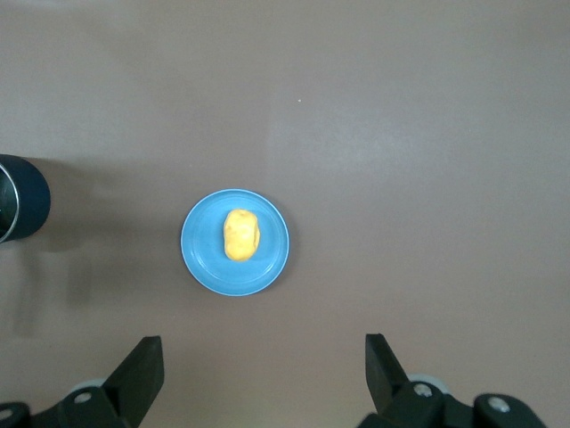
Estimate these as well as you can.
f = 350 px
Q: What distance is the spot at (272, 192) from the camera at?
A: It's about 637 mm away.
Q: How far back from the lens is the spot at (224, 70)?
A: Roughly 615 mm from the viewpoint.
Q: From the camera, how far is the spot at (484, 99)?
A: Approximately 610 mm.
